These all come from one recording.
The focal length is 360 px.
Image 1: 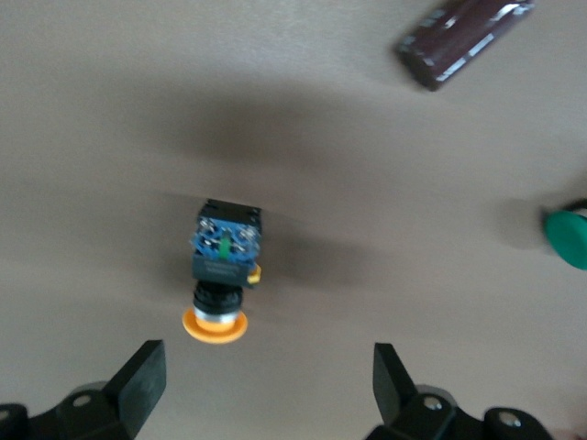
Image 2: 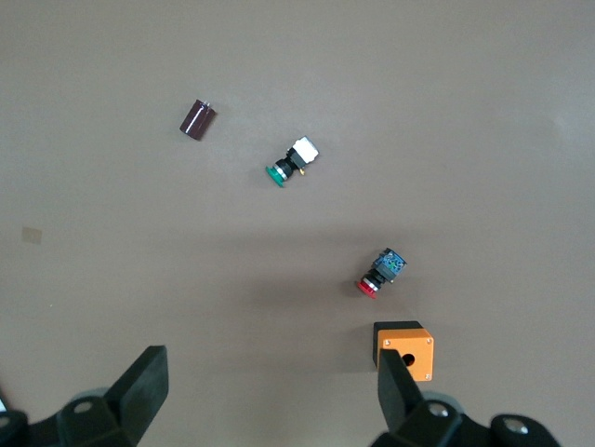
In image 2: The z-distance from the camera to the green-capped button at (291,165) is 536 mm.
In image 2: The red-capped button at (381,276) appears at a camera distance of 564 mm.
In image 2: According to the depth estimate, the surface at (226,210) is 563 mm from the camera.
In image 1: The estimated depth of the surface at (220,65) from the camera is 182 mm.
